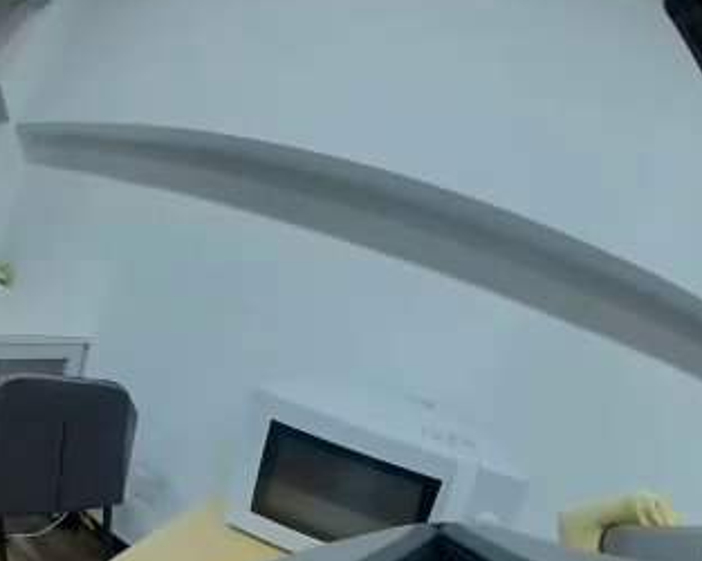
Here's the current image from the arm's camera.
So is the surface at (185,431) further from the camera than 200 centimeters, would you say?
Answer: Nope
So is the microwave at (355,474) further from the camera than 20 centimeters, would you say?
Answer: Yep
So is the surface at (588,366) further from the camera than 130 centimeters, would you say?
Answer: Nope
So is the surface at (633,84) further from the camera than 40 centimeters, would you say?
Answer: Yep
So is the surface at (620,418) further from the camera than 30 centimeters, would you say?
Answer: Yep
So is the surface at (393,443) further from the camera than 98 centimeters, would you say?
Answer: Nope
